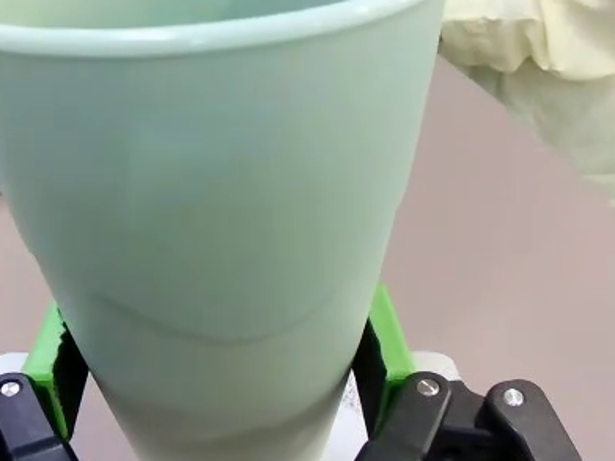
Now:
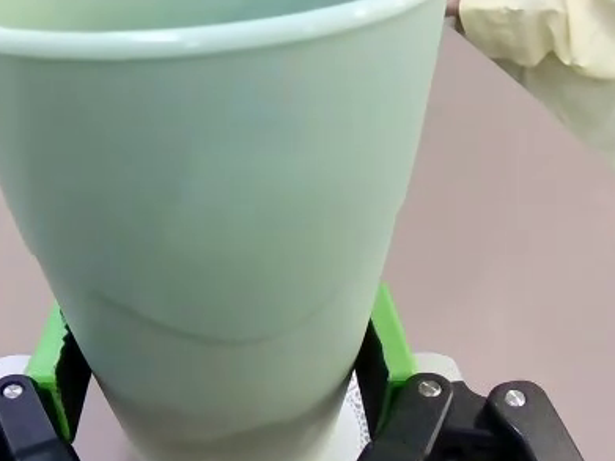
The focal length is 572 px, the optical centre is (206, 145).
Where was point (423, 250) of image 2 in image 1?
[431, 278]
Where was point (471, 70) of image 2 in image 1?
[457, 91]
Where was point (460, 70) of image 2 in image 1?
[447, 91]
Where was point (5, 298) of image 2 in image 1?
hidden
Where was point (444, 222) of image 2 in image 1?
[447, 248]
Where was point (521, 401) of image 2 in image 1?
on the gripper
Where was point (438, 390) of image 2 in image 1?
on the gripper
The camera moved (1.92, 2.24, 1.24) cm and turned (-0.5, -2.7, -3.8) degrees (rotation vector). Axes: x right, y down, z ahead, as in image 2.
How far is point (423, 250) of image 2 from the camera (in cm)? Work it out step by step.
Same point in image 1: (431, 278)
Lens distortion: too large to triangulate
Depth ≈ 23.9 cm
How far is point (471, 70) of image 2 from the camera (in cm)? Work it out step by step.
Same point in image 1: (457, 91)
Lens distortion: too large to triangulate
Depth ≈ 36.6 cm
